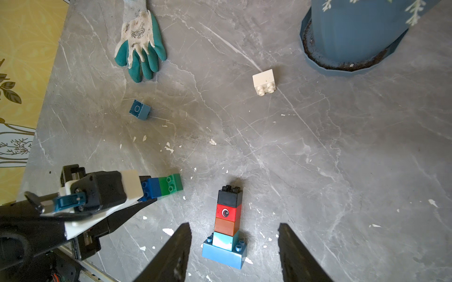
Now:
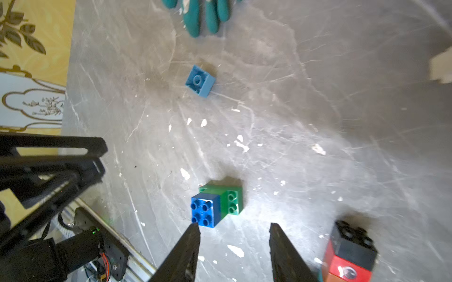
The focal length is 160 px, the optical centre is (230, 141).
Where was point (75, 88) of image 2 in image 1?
[44, 127]
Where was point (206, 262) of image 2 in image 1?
[147, 250]
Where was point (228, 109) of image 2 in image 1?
[160, 126]
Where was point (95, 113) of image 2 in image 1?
[60, 146]
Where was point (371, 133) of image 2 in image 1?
[237, 127]
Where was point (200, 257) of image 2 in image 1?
[143, 247]
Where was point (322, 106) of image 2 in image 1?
[212, 115]
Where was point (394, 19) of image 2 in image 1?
[239, 66]
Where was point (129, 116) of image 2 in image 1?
[90, 143]
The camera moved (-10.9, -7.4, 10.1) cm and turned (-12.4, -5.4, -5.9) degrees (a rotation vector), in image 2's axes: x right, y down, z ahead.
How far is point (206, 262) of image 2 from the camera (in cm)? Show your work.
Match in image 1: (147, 250)
Lens distortion: small, but non-square pixels can throw off triangulation
Depth by eye ≈ 26.1 cm
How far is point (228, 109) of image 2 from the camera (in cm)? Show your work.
Match in image 1: (160, 126)
Lens distortion: small
Without the rotation = (160, 126) rotated by (12.4, 5.4, 5.9) degrees = (178, 84)
Shift in x = 178 − 228 = -50 px
Pixels from centre = 178 − 230 = -52 px
Depth = (focal length × move right − pixels from centre × move ahead) / shift = (160 × (-10.9) − (-52) × 10.1) / (-50) = (-1744 − (-525.2)) / (-50) = -1218.8 / (-50) = 24.4 cm
